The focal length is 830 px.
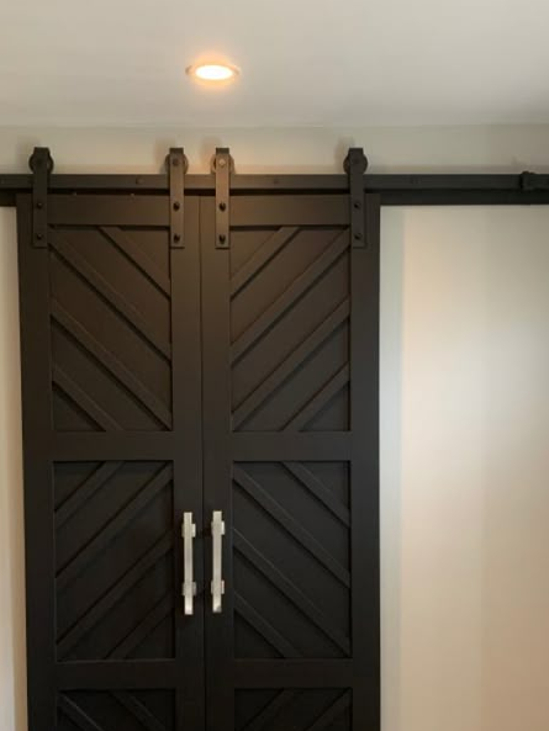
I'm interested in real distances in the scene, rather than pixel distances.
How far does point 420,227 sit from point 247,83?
69 cm

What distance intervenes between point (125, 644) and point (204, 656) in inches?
9.5

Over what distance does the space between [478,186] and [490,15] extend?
732 mm

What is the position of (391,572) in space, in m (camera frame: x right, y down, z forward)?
(0.36, 0.64, 2.52)

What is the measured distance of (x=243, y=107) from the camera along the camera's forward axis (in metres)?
2.42

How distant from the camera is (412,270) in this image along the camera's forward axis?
2569 mm

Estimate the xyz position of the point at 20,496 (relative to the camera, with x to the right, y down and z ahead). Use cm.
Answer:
(-78, 40, 249)

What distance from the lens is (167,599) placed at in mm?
2432

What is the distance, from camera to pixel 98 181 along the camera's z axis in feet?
8.09

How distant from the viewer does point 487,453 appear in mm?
2554

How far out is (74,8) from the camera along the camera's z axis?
177cm

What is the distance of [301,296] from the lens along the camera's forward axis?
2.48m

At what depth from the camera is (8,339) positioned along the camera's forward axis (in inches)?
98.6

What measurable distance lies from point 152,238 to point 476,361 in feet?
3.43

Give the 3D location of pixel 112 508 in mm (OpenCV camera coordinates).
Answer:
(-482, 427, 2438)

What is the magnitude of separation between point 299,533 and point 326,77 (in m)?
1.26

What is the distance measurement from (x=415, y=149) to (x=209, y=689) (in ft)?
5.72

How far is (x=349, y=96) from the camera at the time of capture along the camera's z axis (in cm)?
234
